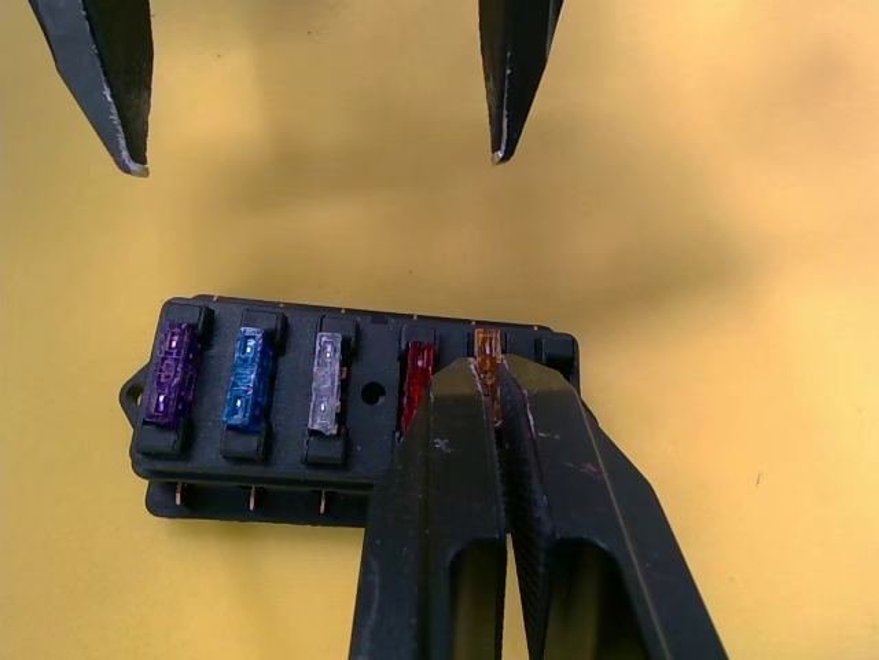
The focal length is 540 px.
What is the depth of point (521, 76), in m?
0.10
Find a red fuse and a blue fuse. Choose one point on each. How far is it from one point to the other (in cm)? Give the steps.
Red fuse: pixel (422, 351), depth ≈ 12.3 cm
Blue fuse: pixel (252, 365), depth ≈ 11.5 cm
Gap in the image plane ≈ 3.6 cm
Depth gap = 12.3 - 11.5 = 0.8 cm
Straight-line distance = √(gap in the image plane² + depth gap²) = √(3.6² + 0.8²) = 3.7 cm
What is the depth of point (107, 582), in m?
0.12
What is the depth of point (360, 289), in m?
0.15
